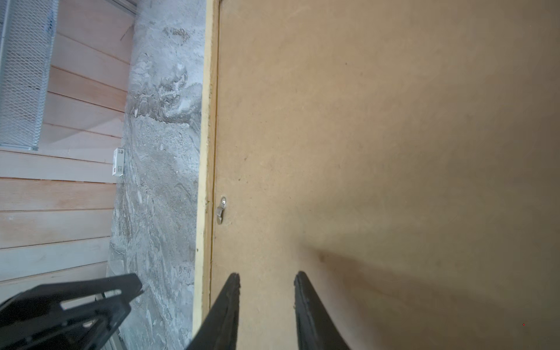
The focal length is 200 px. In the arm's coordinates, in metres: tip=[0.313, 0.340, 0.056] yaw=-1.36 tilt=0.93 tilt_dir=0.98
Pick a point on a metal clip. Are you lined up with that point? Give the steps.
Metal clip: at (220, 208)
Going straight down, the gripper lands at: (300, 267)
Gap right in the image ≈ -0.079 m
Gap up in the image ≈ 0.032 m
Image right, in the arm's axes = (cos(yaw), sin(yaw)) = (cos(-1.36), sin(-1.36)) = (0.209, -0.978)
Image up, in the arm's axes = (-sin(yaw), cos(yaw)) = (0.978, 0.209)
Move = gap right · image right + gap up · image up = -0.079 · (0.209, -0.978) + 0.032 · (0.978, 0.209) = (0.015, 0.084) m
New position = tip + move = (0.313, 0.340) + (0.015, 0.084) = (0.328, 0.424) m
Length of the move = √(0.015² + 0.084²) = 0.085 m
Lined up (within 0.02 m)? 0.085 ≥ 0.02, so no
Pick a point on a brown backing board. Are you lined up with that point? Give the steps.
Brown backing board: at (388, 171)
Going straight down, the gripper lands at: (300, 267)
Gap right in the image ≈ 0.050 m
Gap up in the image ≈ 0.050 m
Image right, in the arm's axes = (cos(yaw), sin(yaw)) = (cos(-1.36), sin(-1.36)) = (0.209, -0.978)
Image up, in the arm's axes = (-sin(yaw), cos(yaw)) = (0.978, 0.209)
Move = gap right · image right + gap up · image up = 0.050 · (0.209, -0.978) + 0.050 · (0.978, 0.209) = (0.059, -0.038) m
New position = tip + move = (0.313, 0.340) + (0.059, -0.038) = (0.372, 0.302) m
Length of the move = √(0.059² + (-0.038)²) = 0.070 m
Lined up (within 0.02 m)? 0.070 ≥ 0.02, so no
